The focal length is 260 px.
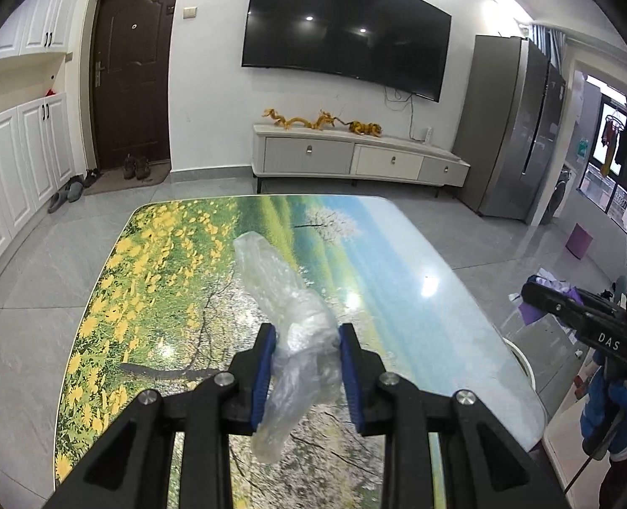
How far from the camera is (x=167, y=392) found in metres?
0.20

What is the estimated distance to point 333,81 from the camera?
152.3 cm

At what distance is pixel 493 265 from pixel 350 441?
5.291 feet

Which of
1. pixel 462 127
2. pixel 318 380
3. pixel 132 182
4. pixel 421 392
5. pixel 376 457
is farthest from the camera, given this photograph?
pixel 462 127

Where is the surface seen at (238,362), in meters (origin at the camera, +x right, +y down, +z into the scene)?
(-0.028, 0.040, 0.086)

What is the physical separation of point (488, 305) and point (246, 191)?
5.158ft

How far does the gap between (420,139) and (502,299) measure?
1543mm

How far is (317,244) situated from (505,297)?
4.234 feet

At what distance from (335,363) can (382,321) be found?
23.0 centimetres

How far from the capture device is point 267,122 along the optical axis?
1.60 m

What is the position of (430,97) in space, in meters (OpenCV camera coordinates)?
(0.969, -1.300, 1.684)

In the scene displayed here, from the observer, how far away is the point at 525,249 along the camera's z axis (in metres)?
1.67

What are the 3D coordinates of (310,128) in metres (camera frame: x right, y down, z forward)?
(-0.015, -0.854, 1.600)

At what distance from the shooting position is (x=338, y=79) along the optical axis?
152.1cm

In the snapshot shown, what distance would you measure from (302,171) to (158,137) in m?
1.47

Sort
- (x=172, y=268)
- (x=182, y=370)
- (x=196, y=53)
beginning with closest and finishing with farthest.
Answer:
(x=182, y=370) < (x=172, y=268) < (x=196, y=53)

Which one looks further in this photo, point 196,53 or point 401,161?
point 401,161

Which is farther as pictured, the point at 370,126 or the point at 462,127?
the point at 462,127

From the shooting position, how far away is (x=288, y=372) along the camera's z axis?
0.09 m

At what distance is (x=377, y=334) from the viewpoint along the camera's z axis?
29.2cm

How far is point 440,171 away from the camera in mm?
1912

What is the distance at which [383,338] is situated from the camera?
290 millimetres

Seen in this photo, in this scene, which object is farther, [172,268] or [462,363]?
[172,268]
